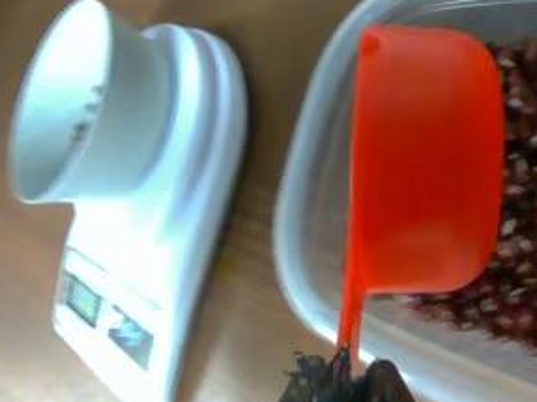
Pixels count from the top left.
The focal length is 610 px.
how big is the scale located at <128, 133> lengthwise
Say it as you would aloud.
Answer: Nine inches.
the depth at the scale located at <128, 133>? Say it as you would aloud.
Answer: Twelve inches.
